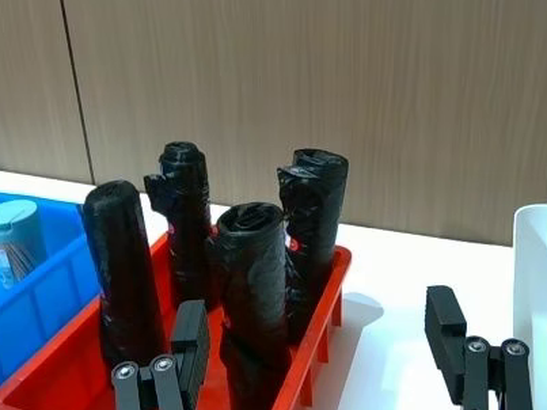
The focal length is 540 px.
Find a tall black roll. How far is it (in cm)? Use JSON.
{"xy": [247, 249], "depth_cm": 33.1}
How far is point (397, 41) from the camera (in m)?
0.56
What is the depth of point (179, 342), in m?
0.15
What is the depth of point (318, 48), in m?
0.59
